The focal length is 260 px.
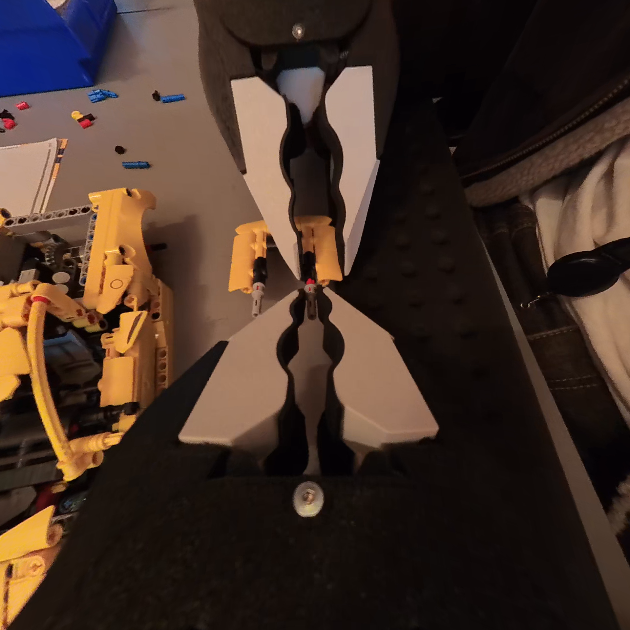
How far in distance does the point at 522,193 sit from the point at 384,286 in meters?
0.22

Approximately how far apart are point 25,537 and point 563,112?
386 millimetres

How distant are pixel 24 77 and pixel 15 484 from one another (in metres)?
0.42

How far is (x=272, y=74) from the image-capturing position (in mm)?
130

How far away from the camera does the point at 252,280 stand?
166 millimetres

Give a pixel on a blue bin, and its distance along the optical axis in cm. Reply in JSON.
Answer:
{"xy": [44, 44], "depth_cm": 26.6}

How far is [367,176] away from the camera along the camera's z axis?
14.1 cm

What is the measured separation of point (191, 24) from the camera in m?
0.35

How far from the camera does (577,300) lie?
187 mm

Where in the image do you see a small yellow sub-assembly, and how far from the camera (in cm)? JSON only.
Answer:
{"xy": [318, 247], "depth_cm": 17.3}

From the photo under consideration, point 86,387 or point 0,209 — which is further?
point 0,209

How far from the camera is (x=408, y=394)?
75 millimetres

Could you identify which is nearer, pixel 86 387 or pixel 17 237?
pixel 86 387

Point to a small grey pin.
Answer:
(311, 302)

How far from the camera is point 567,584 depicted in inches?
1.70

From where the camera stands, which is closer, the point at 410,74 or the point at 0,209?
the point at 0,209

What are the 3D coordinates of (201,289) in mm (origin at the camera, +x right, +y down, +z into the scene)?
(-85, -19, 198)

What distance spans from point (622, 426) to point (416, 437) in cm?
20.9

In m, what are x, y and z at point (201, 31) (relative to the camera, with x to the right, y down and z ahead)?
(-0.052, -0.129, 0.120)

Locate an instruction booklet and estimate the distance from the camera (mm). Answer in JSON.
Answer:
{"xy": [27, 174], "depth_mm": 251}

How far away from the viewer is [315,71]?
14.0cm

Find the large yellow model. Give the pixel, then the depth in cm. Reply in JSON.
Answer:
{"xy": [112, 272], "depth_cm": 14.9}
